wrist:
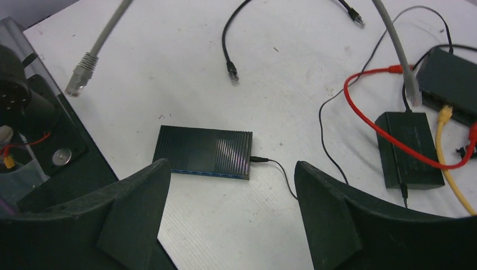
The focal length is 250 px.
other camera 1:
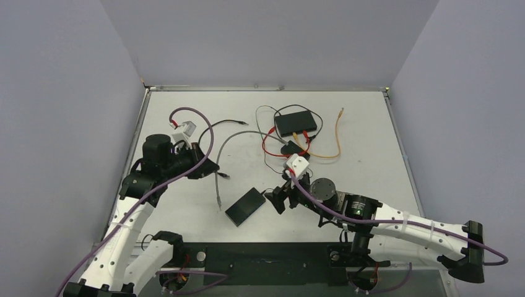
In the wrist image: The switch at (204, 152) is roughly 6.8 cm across.
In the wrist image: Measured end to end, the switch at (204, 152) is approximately 13.8 cm.
